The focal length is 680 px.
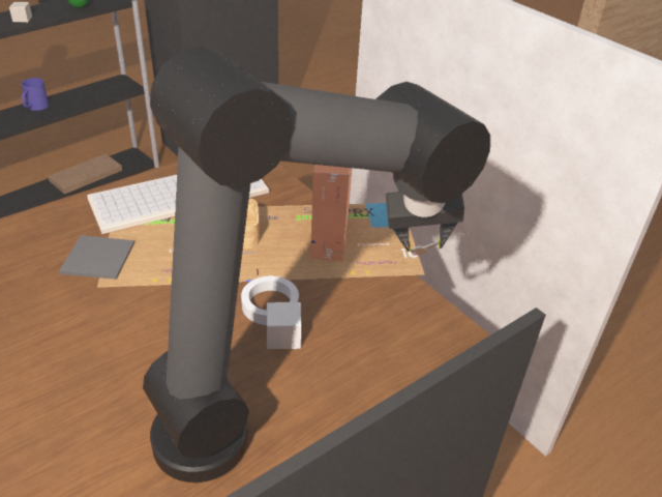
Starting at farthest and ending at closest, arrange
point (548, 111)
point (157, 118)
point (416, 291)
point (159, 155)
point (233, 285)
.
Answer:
1. point (159, 155)
2. point (548, 111)
3. point (416, 291)
4. point (233, 285)
5. point (157, 118)

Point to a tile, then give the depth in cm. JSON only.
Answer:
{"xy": [97, 257], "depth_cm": 127.4}

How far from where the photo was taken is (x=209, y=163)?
0.644 metres

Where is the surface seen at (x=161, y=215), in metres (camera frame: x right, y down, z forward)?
(-0.345, -0.066, 1.379)

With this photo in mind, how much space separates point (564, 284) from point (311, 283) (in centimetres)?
57.5

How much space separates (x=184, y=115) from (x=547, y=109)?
907mm

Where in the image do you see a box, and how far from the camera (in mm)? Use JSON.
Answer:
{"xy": [330, 211], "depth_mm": 1237}

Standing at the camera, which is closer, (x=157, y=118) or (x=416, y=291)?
(x=157, y=118)

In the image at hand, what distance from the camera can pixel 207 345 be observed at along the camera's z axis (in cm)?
81.6

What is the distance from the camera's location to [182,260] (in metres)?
0.754

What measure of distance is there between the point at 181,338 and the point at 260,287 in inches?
16.39

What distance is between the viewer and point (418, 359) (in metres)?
1.125

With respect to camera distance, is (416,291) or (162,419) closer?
(162,419)

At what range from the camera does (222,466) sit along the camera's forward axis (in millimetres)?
925

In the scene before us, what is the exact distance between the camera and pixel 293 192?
1.484 m

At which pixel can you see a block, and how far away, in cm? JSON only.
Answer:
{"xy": [283, 325], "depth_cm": 109.5}

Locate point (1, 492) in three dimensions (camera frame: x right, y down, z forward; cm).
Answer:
(-44.2, 32.7, 90.7)

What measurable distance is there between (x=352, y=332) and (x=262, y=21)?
5.365ft

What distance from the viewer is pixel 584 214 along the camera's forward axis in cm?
135.5

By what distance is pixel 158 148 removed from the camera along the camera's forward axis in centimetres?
276.8
